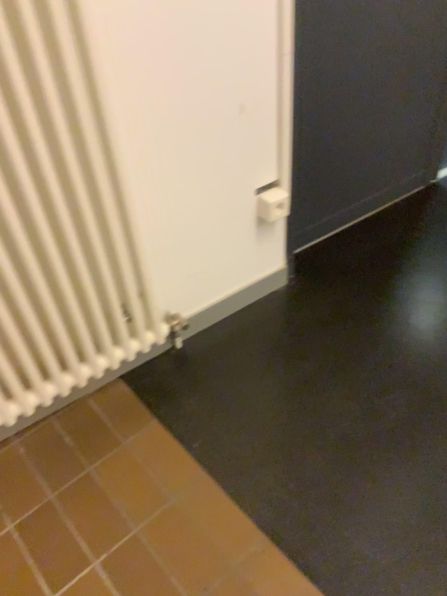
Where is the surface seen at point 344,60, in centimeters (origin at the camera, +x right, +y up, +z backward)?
(37, 69, -149)

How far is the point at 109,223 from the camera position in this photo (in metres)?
1.09

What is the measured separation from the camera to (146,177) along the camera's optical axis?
3.87ft

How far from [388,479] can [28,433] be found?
3.04ft

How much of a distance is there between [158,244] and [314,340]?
0.55m

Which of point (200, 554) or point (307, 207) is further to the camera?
point (307, 207)

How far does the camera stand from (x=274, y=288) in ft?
5.46

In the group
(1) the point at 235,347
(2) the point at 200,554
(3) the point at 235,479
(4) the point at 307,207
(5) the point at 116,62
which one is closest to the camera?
(5) the point at 116,62

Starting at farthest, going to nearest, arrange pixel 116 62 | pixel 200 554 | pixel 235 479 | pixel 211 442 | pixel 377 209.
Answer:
1. pixel 377 209
2. pixel 211 442
3. pixel 235 479
4. pixel 200 554
5. pixel 116 62

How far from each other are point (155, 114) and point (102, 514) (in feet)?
3.02

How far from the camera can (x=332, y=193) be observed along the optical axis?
5.89ft

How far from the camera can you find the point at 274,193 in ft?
4.73

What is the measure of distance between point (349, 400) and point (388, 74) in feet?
3.50

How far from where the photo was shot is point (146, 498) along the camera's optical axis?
1177 millimetres

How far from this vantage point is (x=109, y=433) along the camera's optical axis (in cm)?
132

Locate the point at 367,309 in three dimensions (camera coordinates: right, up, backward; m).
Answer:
(0.46, -0.06, -1.58)

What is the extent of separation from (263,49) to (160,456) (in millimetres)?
1017

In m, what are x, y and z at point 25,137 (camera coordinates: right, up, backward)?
(-0.35, 0.28, -0.89)

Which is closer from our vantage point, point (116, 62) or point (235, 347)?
point (116, 62)

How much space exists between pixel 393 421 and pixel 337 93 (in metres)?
0.99

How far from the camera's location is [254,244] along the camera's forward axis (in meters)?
1.52

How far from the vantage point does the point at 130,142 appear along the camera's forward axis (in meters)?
1.11

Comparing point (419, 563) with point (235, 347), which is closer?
point (419, 563)
